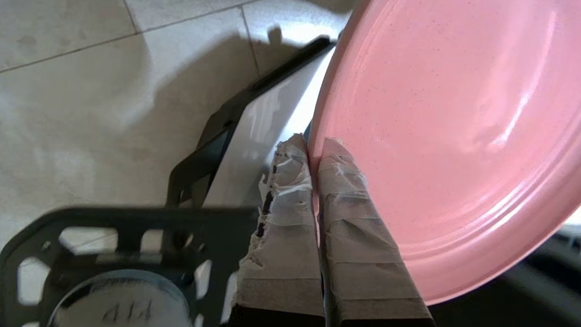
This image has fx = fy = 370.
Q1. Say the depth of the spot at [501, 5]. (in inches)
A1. 6.4 in

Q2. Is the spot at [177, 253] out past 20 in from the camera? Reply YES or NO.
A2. NO

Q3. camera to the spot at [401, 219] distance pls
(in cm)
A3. 19.4 cm

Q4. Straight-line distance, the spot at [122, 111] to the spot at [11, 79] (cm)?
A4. 17.1 cm

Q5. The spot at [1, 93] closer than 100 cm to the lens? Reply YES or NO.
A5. YES

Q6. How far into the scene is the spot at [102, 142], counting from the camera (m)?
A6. 0.653 m

